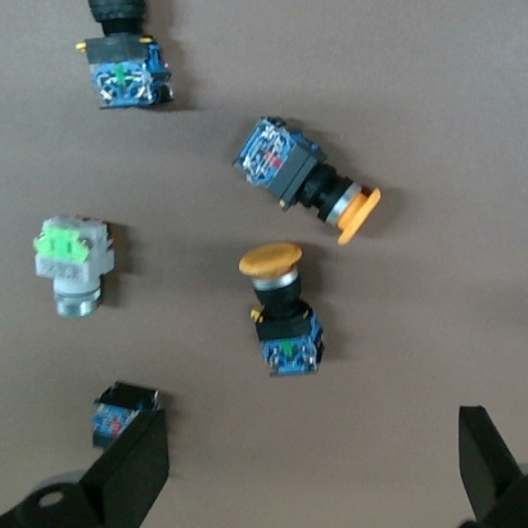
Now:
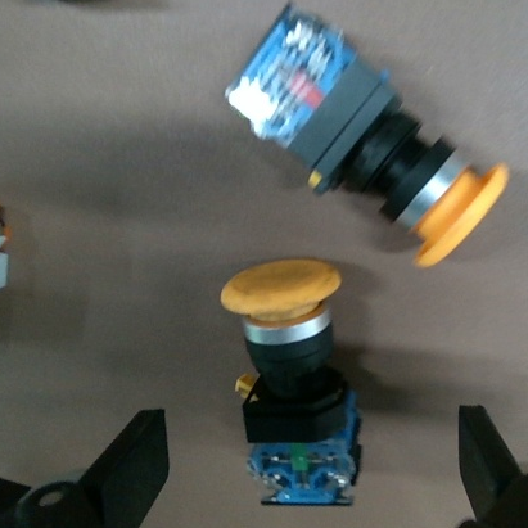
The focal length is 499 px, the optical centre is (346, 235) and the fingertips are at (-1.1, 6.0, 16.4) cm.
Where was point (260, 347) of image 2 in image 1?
[261, 291]
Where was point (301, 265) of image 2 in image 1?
[280, 246]
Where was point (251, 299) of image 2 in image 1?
[254, 267]
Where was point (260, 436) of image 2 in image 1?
[266, 336]
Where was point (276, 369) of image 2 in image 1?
[271, 302]
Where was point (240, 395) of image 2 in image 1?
[254, 318]
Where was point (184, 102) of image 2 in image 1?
[208, 160]
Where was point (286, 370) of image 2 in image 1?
[276, 302]
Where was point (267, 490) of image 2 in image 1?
[272, 368]
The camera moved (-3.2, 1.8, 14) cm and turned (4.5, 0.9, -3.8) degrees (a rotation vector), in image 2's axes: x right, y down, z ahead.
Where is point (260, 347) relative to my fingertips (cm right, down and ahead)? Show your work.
Same point in image 1: (261, 291)
Lens distortion: small
Corrected for the turn = (261, 291) rotated by (-4.5, -0.9, 3.8) degrees = (247, 325)
Parallax in y = 325 - 347 = -22 px
Pixels from centre = 325 - 235 = 90 px
Depth = (focal length × move down - pixels from centre × move ahead) / parallax = (499 × 1.8 - 90 × 14) / (-22) = (898.2 - 1260) / (-22) = -361.8 / (-22) = 16.4 cm
Right of the camera = (x - centre x) × depth / focal length = (260 - 346) × 16.4 / 499 = -2.8 cm
Down from the camera = (y - centre y) × depth / focal length = (347 - 235) × 16.4 / 499 = 3.7 cm
Offset = (right, down, depth) - fingertips = (-2.8, 3.7, 16.4) - (-1.1, 6.0, 16.4) = (-1.7, -2.3, 0.0) cm
Between the fingers? no
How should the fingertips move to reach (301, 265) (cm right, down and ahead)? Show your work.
Same point in image 1: (280, 246)
Lens distortion: small
Corrected for the turn = (280, 246) rotated by (-4.5, -0.9, 3.8) degrees = (270, 281)
Parallax in x = 270 - 301 = -31 px
Pixels from centre = 270 - 346 = -76 px
Depth = (focal length × move right - pixels from centre × move ahead) / parallax = (499 × (-3.2) - (-76) × 14) / (-31) = (-1596.8 - (-1064)) / (-31) = -532.8 / (-31) = 17.2 cm
Right of the camera = (x - centre x) × depth / focal length = (301 - 346) × 17.2 / 499 = -1.6 cm
Down from the camera = (y - centre y) × depth / focal length = (265 - 235) × 17.2 / 499 = 1.0 cm
Offset = (right, down, depth) - fingertips = (-1.6, 1.0, 17.2) - (-1.1, 6.0, 16.4) = (-0.5, -5.0, 0.8) cm
Between the fingers? no
